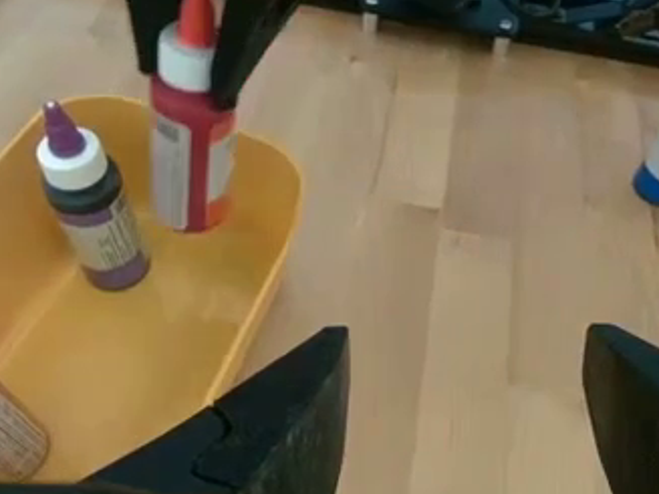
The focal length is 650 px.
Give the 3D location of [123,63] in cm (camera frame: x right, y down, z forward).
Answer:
(-14.8, -13.4, 48.8)

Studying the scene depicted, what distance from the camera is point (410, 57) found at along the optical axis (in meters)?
0.509

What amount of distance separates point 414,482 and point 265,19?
224 mm

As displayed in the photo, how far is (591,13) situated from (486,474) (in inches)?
14.89

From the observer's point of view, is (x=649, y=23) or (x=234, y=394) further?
(x=649, y=23)

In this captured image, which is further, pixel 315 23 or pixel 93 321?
pixel 315 23

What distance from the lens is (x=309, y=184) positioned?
0.427 meters

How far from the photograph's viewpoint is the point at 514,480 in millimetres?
319

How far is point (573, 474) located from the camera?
0.321 meters

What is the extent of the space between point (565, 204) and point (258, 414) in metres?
0.393

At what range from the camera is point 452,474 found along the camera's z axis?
0.320 meters

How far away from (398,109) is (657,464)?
0.415 meters

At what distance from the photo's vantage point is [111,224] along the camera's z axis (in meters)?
0.331

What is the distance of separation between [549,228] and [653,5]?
212 millimetres

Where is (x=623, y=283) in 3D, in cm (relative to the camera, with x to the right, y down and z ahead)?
(18.3, 2.3, 39.0)

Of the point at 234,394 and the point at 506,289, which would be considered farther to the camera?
the point at 506,289

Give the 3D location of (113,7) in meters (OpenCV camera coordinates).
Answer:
(-0.168, -0.189, 0.527)

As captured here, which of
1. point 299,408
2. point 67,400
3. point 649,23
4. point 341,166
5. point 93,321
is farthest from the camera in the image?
point 649,23

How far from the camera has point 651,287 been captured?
0.389m

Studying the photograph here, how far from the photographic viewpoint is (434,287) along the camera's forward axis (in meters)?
0.385

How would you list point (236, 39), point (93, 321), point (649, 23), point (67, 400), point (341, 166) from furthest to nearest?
1. point (649, 23)
2. point (341, 166)
3. point (93, 321)
4. point (67, 400)
5. point (236, 39)

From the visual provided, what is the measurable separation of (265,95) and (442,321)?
214mm

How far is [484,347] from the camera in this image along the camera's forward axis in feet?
1.188
